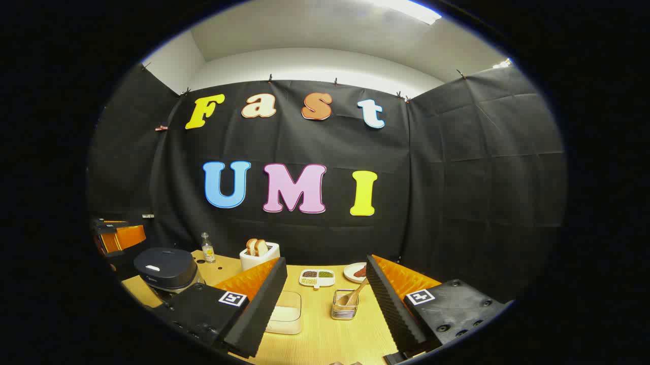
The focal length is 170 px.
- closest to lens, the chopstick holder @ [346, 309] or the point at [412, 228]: The chopstick holder @ [346, 309]
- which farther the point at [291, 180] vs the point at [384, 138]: The point at [384, 138]
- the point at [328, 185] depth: 968 millimeters
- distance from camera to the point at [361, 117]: 1061 millimeters
